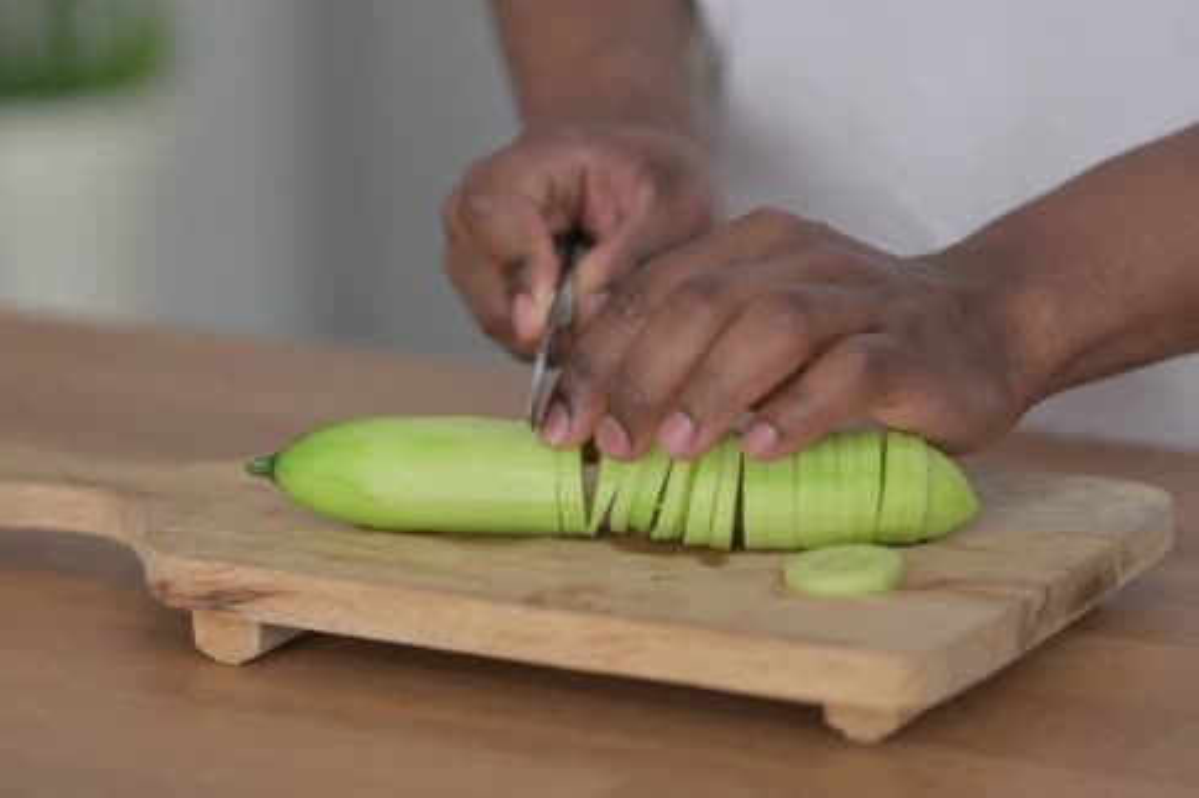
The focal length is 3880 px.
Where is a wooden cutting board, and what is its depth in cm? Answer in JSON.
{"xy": [572, 579], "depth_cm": 117.2}
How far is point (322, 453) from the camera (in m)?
1.230
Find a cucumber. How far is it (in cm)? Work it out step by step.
Pixel: (619, 492)
Opposite edges: (248, 468), (975, 502)
Span in pixels = √((975 - 248)² + (502 - 468)²) = 728 px
Physical span ≈ 22.8 cm
Distance = focal length · physical span / span in pixels = 3880 · 22.8 / 728 = 121.5 cm
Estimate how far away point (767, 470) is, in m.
1.212
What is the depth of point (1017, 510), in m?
1.256
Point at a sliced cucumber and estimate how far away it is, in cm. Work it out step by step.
Pixel: (844, 569)
Opposite edges: (784, 574), (903, 567)
Span in pixels = √((903 - 784)² + (574 - 567)²) = 119 px
Physical span ≈ 3.5 cm
Distance = focal length · physical span / span in pixels = 3880 · 3.5 / 119 = 114.1 cm
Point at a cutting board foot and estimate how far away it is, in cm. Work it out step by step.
Pixel: (236, 636)
Opposite edges: (191, 628), (297, 636)
Span in pixels = √((297 - 191)² + (636 - 628)²) = 106 px
Physical span ≈ 3.3 cm
Distance = focal length · physical span / span in pixels = 3880 · 3.3 / 106 = 120.8 cm
